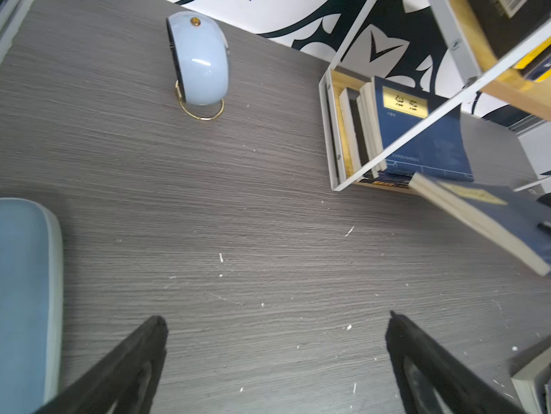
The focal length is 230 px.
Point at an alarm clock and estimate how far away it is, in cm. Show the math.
Position in the image: (199, 45)
Opposite edges: (175, 68), (229, 61)
Size in the image = √((229 − 175)² + (68 − 61)²) = 54 px
Physical size ≈ 5.7 cm
Depth = focal length × physical size ÷ size in the image = 230 × 5.7 ÷ 54 = 24.3 cm
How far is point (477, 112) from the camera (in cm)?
67.4
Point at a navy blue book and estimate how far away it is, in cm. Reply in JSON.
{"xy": [481, 213], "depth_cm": 22.8}
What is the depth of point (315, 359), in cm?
25.8
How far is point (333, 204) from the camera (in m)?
0.345
